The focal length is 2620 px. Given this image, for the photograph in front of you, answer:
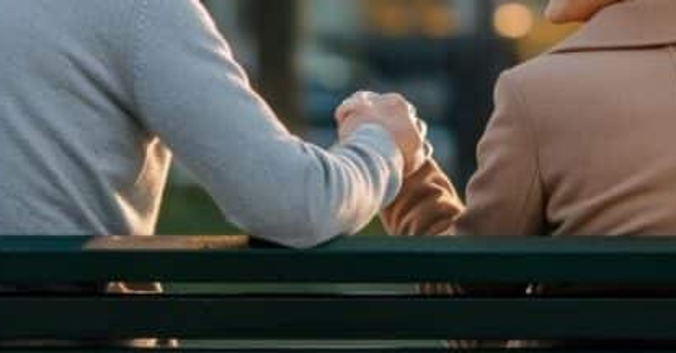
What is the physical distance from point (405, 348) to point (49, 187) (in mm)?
575

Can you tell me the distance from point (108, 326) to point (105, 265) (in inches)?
4.2

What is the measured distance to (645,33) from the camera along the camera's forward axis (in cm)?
393

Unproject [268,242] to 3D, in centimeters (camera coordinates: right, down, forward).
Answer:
(-10, 9, 372)

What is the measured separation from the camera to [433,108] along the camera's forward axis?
32.2 metres

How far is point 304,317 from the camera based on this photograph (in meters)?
3.68

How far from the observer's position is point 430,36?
43.2m

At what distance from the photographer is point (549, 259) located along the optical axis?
3624 mm

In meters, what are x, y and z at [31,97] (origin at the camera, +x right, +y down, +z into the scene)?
(-0.44, -0.11, 3.75)

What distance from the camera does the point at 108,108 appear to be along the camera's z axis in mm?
3771

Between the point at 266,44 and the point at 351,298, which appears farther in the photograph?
the point at 266,44

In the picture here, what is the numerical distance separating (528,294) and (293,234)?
0.35 meters

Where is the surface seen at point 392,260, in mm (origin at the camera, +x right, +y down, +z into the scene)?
(75, 116, 3621)

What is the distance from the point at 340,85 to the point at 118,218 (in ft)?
101

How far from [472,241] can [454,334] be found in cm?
13

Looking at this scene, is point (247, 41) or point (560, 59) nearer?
point (560, 59)

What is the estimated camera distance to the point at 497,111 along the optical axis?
12.7ft

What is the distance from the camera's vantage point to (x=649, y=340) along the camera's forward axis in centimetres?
371

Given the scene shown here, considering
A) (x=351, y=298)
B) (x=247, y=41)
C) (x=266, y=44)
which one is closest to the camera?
(x=351, y=298)

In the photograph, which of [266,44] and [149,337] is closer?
[149,337]

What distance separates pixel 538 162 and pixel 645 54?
228 millimetres

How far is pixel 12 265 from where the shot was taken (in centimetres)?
362

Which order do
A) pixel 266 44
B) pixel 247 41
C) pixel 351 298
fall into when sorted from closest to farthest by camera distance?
pixel 351 298, pixel 266 44, pixel 247 41
